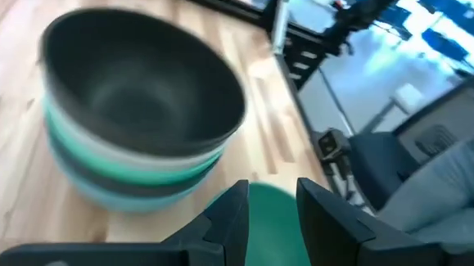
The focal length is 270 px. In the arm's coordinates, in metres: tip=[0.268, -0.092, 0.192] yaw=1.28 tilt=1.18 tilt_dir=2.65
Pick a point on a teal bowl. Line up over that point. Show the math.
Teal bowl: at (268, 232)
Where the gripper would land: below the picture
Offset right in the picture ≈ 0.102 m
Offset up in the picture ≈ 0.084 m
Picture right, in the arm's axes = (cos(yaw), sin(yaw)) = (cos(1.28), sin(1.28)) = (0.287, 0.958)
Picture up, in the arm's axes = (-sin(yaw), cos(yaw)) = (-0.958, 0.287)
Move = offset right × picture right + offset up × picture up = 0.102 × (0.287, 0.958) + 0.084 × (-0.958, 0.287) = (-0.051, 0.122) m
Goal = tip + move = (0.268, -0.092) + (-0.051, 0.122) = (0.217, 0.030) m
Length of the move = √((-0.051)² + 0.122²) = 0.132 m
Lined up to begin with (within 0.02 m)? 0.132 ≥ 0.02, so no
